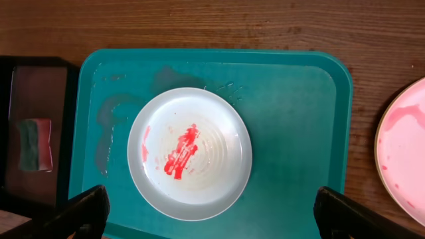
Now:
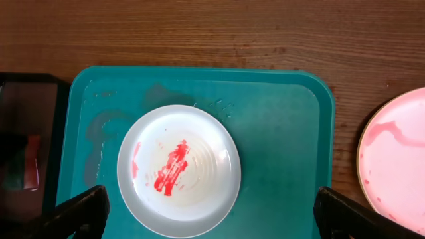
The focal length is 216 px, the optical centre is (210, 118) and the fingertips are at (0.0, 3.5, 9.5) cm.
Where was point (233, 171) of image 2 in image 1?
[244, 156]
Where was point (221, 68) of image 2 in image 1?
[232, 49]
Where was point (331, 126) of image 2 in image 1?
[347, 111]
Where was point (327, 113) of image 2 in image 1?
[344, 97]
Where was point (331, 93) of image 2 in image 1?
[349, 75]
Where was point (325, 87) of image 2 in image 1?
[343, 69]
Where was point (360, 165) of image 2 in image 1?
[378, 151]
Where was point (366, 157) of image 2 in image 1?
[385, 142]
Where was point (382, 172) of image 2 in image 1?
[401, 158]
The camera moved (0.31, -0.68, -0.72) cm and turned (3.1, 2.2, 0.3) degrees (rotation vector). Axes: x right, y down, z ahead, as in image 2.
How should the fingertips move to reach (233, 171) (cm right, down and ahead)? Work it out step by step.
Same point in image 1: (244, 156)
Lens distortion: small
With the camera's turn undone = (244, 156) rotated by (-3.1, -2.2, -0.3) degrees = (236, 168)
Shift in x = 236 - 233 = 3 px, too small to triangulate
Depth ≈ 30.1 cm
Right of the camera = (x - centre x) × depth / focal length = (233 - 210) × 30.1 / 216 = 3.2 cm
Down from the camera = (y - centre y) × depth / focal length = (171 - 118) × 30.1 / 216 = 7.4 cm
From the fingertips = (right, down, depth) - fingertips = (3.2, 7.4, 30.1) - (0.0, 3.5, 9.5) = (3.2, 3.9, 20.6) cm
Between the fingers? no
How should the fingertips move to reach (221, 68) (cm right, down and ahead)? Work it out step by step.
Same point in image 1: (232, 49)
Lens distortion: small
With the camera's turn undone = (232, 49) rotated by (-3.1, -2.2, -0.3) degrees = (223, 62)
Shift in y = 62 - 68 = -6 px, too small to triangulate
Depth ≈ 31.5 cm
Right of the camera = (x - centre x) × depth / focal length = (221 - 210) × 31.5 / 216 = 1.6 cm
Down from the camera = (y - centre y) × depth / focal length = (68 - 118) × 31.5 / 216 = -7.3 cm
From the fingertips = (right, down, depth) - fingertips = (1.6, -7.3, 31.5) - (0.0, 3.5, 9.5) = (1.6, -10.8, 22.0) cm
Between the fingers? no
